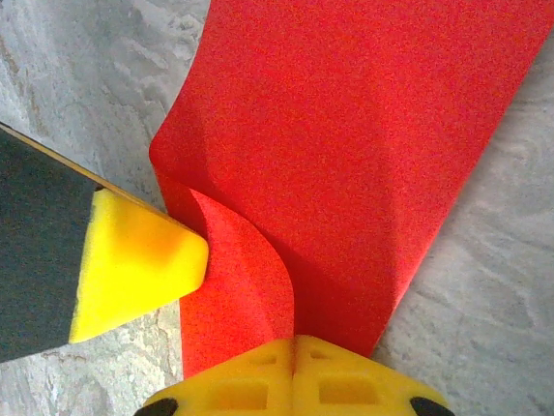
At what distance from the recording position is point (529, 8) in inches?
2.76

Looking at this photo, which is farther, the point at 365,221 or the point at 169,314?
the point at 169,314

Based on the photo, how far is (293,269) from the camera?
0.10m

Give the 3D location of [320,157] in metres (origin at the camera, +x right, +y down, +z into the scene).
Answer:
(0.011, -0.013, 0.094)

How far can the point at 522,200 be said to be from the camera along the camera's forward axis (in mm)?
70

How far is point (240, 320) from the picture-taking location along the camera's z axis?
0.11 metres

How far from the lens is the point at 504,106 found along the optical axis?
0.07 metres

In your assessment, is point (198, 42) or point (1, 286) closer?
point (1, 286)

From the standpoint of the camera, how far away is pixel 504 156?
0.07 metres

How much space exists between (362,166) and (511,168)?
0.03 meters

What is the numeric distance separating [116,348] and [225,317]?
61 mm

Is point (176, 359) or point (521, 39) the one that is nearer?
point (521, 39)

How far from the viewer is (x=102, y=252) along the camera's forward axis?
8.5 cm

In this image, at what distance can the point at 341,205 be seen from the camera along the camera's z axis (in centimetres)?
9.0

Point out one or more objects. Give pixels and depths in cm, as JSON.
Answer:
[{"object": "paper", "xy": [365, 126], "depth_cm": 8.8}]

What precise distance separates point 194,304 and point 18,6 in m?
0.20

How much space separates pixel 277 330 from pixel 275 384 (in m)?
0.03

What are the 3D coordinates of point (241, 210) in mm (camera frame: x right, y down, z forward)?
(-10, 1, 109)
